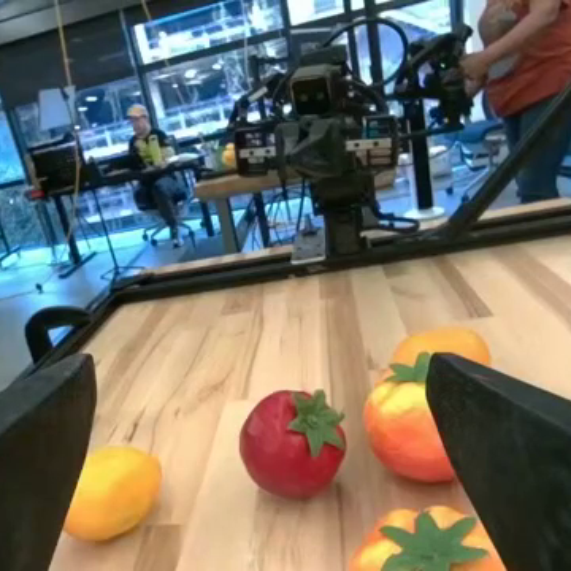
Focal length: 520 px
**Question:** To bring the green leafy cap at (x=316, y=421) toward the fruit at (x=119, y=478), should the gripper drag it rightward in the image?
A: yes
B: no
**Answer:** B

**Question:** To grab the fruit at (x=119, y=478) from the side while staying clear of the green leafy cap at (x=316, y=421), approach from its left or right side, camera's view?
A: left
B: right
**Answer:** A

